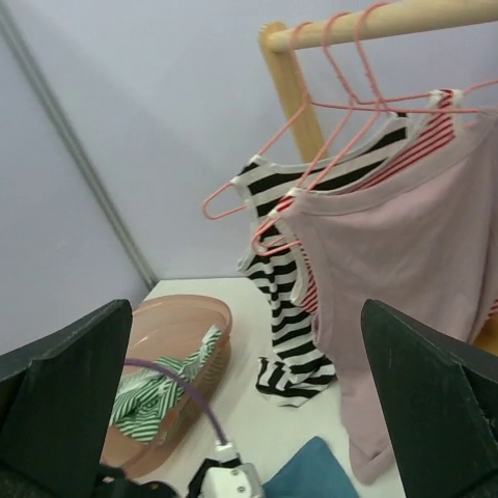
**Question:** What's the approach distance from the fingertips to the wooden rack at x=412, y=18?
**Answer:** Estimated 31.2cm.

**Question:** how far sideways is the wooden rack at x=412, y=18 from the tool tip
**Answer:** Should be 14.9cm to the right.

